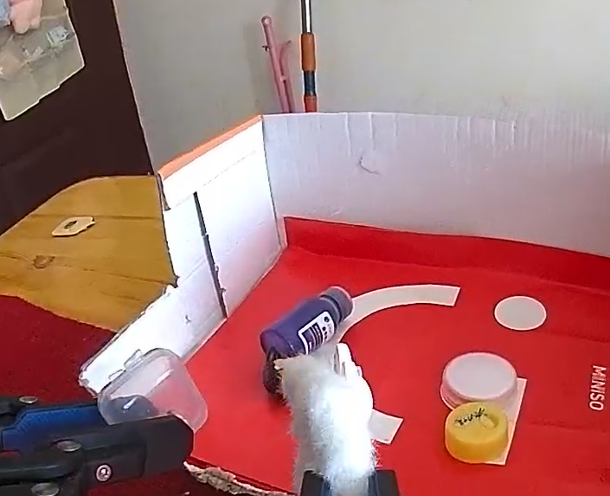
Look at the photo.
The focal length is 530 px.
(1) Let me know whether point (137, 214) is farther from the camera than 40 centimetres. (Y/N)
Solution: Y
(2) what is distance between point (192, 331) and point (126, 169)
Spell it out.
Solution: one hundred fifty-eight centimetres
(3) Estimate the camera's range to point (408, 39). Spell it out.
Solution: one hundred twenty-three centimetres
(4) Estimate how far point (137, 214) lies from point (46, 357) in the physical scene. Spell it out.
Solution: twenty-three centimetres
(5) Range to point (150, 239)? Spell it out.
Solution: forty-nine centimetres
